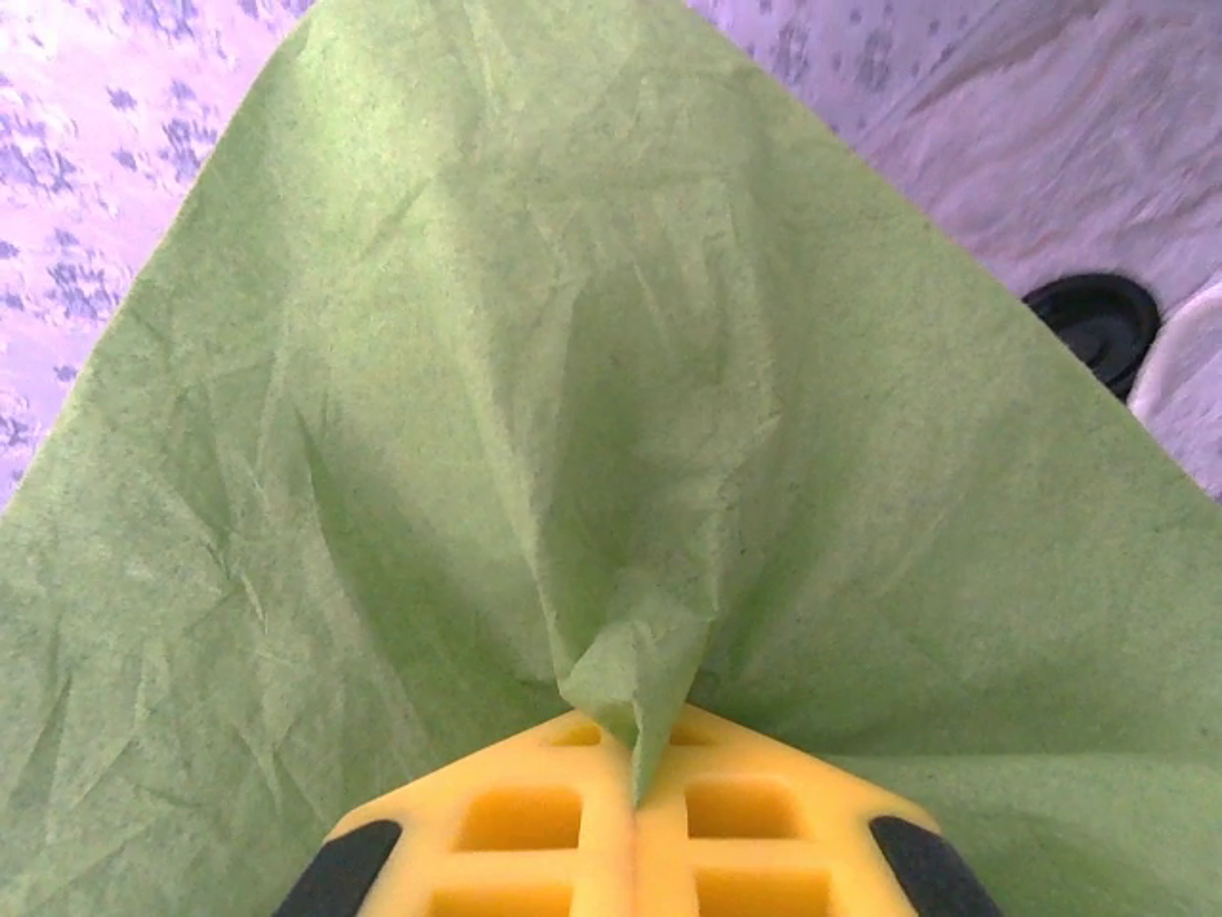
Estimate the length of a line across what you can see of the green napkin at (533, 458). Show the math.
Physical span ~ 15.9 cm
Endpoints: (39, 458), (1165, 458)
Span in the image = 1165 - 39 = 1126 px
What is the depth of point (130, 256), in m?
0.479
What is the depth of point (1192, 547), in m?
0.107
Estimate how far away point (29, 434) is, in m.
0.514
